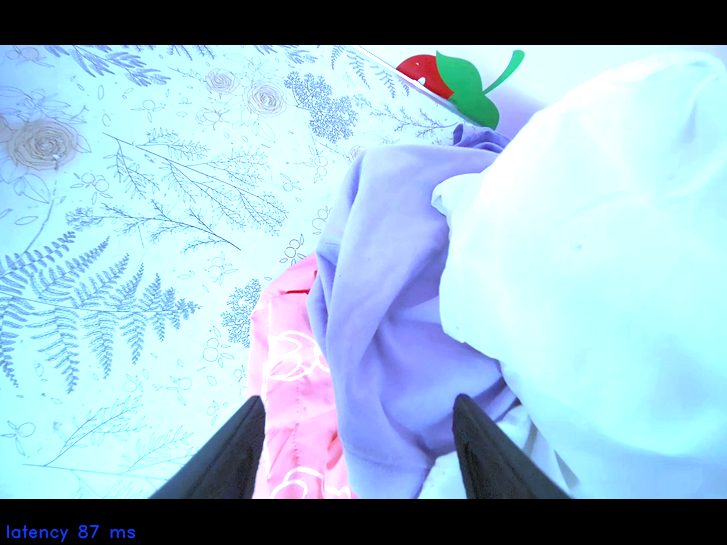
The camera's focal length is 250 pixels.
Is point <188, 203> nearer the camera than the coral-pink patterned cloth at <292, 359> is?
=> No.
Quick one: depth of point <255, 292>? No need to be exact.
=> 21 cm.
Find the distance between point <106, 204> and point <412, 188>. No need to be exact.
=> 23 cm.
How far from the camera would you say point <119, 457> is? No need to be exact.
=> 17 cm.
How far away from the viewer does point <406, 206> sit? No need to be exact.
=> 15 cm.
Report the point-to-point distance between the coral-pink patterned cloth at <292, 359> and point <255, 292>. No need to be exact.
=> 6 cm.
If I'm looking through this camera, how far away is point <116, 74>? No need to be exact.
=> 22 cm.
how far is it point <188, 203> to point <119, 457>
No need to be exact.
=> 18 cm.
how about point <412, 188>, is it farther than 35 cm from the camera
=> No.
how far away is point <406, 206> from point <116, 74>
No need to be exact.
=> 28 cm.
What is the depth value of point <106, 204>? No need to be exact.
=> 20 cm.
